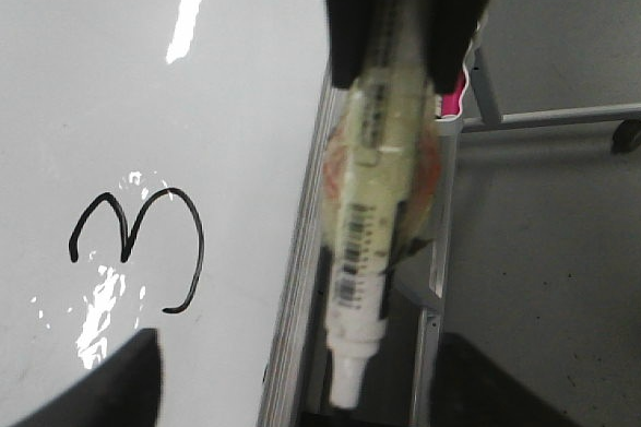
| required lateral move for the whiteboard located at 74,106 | left |
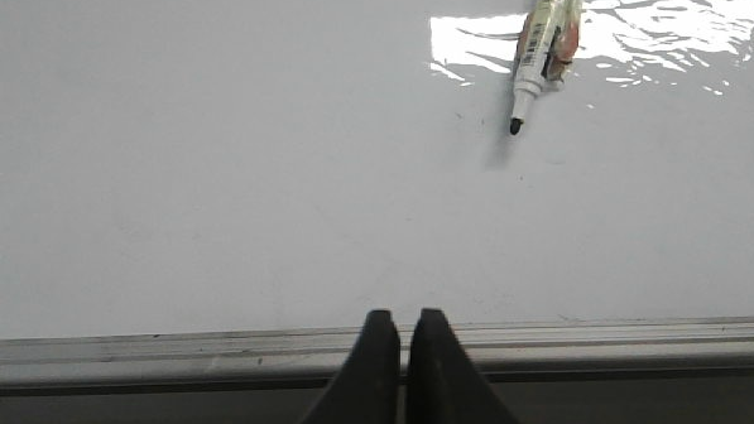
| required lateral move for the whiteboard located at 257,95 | left |
